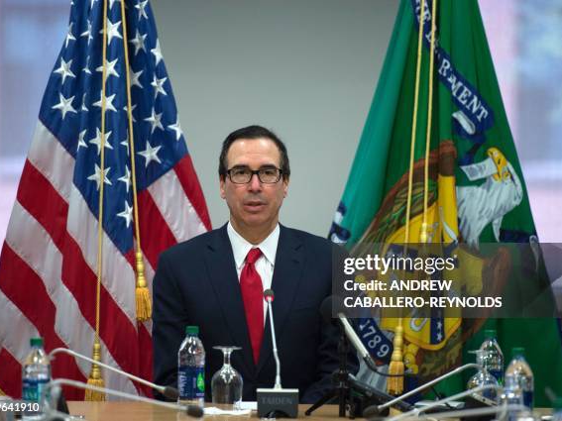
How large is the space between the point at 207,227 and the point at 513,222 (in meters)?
1.43

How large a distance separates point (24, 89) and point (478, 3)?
2.33 meters

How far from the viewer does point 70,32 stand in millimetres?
8651

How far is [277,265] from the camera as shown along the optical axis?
712 centimetres

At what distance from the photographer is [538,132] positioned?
9516 millimetres

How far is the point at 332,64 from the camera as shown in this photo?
9802mm

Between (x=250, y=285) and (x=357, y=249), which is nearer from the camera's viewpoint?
(x=250, y=285)

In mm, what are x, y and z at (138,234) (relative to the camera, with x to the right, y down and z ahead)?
(-636, 106, 8458)

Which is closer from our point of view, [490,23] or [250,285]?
[250,285]

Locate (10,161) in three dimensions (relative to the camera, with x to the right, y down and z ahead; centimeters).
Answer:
(-137, -25, 962)

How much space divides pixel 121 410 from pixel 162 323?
97cm

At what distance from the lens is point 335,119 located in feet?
32.1

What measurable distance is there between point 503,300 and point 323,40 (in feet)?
6.62

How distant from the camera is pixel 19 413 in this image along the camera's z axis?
5.48 metres

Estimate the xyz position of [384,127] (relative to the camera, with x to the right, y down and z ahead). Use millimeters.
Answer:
(462, -374, 8522)

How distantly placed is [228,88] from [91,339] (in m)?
1.96

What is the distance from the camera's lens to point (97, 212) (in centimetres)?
845

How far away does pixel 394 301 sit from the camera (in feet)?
27.6

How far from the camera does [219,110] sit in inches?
386

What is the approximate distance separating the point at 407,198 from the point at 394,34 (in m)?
0.79

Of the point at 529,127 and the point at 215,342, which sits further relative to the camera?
the point at 529,127
